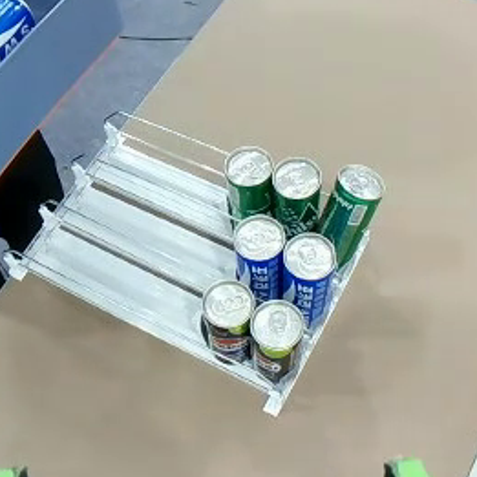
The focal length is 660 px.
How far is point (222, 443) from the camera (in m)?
0.70
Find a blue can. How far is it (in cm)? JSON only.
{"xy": [6, 21], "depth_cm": 61.8}
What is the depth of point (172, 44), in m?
2.23
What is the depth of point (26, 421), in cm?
72.7
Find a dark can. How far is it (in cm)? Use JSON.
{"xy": [276, 322], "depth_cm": 62.2}
